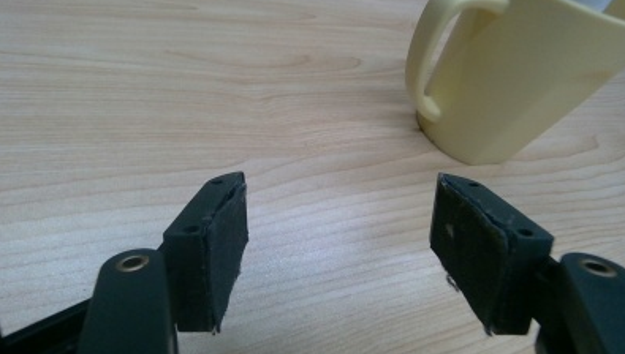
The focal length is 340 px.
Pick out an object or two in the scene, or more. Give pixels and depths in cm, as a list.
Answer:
- mug (516,70): 16.9 cm

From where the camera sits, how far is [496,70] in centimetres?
17.5

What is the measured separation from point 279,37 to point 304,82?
5.5 centimetres

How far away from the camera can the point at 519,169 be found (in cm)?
23.3

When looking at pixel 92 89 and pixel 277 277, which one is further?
pixel 92 89

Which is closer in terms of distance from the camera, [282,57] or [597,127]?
[282,57]

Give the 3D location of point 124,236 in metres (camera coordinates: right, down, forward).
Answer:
(-0.077, 0.024, 0.139)

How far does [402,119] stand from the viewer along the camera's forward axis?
23.5cm

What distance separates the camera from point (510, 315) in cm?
7.3

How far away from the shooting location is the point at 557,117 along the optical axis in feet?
0.628

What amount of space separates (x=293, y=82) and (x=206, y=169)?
0.093 metres

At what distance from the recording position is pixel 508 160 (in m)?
0.237

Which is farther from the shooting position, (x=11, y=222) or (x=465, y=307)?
(x=465, y=307)

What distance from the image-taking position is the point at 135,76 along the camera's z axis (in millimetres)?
196

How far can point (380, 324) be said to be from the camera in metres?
0.144

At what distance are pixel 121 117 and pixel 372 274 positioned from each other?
0.487 ft

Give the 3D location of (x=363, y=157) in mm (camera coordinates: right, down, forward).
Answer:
(30, -12, 203)

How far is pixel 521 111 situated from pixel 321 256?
0.132m
